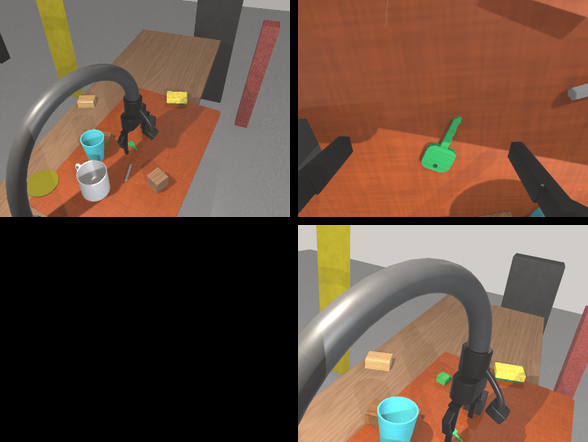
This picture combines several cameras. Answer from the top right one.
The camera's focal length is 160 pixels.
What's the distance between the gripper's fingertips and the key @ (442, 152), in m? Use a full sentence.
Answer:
The straight-line distance between the gripper tips and the key @ (442, 152) is 0.013 m.
